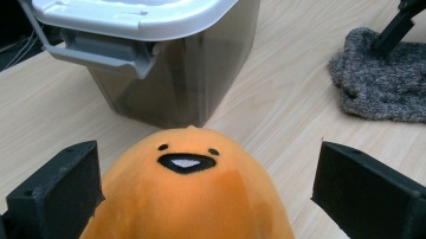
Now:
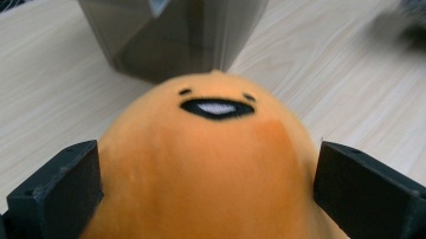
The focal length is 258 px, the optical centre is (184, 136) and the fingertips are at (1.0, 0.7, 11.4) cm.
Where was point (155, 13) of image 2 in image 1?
[141, 76]
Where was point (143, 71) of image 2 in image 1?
[140, 114]
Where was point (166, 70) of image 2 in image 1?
[159, 113]
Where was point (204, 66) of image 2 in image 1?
[190, 110]
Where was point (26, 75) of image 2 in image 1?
[39, 119]
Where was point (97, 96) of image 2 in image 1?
[100, 137]
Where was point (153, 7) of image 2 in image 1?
[139, 72]
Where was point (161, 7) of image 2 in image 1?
[146, 71]
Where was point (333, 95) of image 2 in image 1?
[309, 130]
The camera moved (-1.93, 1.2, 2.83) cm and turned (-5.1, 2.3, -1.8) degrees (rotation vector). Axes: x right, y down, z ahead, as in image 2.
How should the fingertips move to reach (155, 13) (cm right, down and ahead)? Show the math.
Match in image 1: (141, 76)
Lens distortion: small
Corrected for the turn = (141, 76) rotated by (5.1, -2.3, 1.8) degrees = (131, 49)
Shift in y = 49 - 13 = 36 px
Pixels from centre = 49 - 136 = -87 px
Depth = (focal length · move down - pixels from centre · move ahead) / shift = (258 · 1.2 - (-87) · 2.83) / 36 = (309.6 - (-246.21)) / 36 = 555.81 / 36 = 15.4 cm
Right of the camera = (x - centre x) · depth / focal length = (155 - 184) · 15.4 / 258 = -1.7 cm
Down from the camera = (y - centre y) · depth / focal length = (13 - 136) · 15.4 / 258 = -7.3 cm
From the fingertips = (right, down, depth) - fingertips = (-1.7, -7.3, 15.4) - (1.0, 0.7, 11.4) = (-2.7, -8.0, 4.0) cm
Between the fingers? no
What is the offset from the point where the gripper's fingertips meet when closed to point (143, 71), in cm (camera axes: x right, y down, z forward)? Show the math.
Match in image 1: (140, 114)
Lens distortion: small
Corrected for the turn = (140, 114) rotated by (5.1, -2.3, 1.8) degrees = (130, 89)
Shift in y = 89 - 71 = 18 px
Pixels from centre = 89 - 136 = -47 px
Depth = (focal length · move down - pixels from centre · move ahead) / shift = (258 · 1.2 - (-47) · 2.83) / 18 = (309.6 - (-133.01)) / 18 = 442.61 / 18 = 24.6 cm
Right of the camera = (x - centre x) · depth / focal length = (143 - 184) · 24.6 / 258 = -3.9 cm
Down from the camera = (y - centre y) · depth / focal length = (71 - 136) · 24.6 / 258 = -6.2 cm
From the fingertips = (right, down, depth) - fingertips = (-3.9, -6.2, 24.6) - (1.0, 0.7, 11.4) = (-4.9, -6.9, 13.2) cm
Between the fingers? no
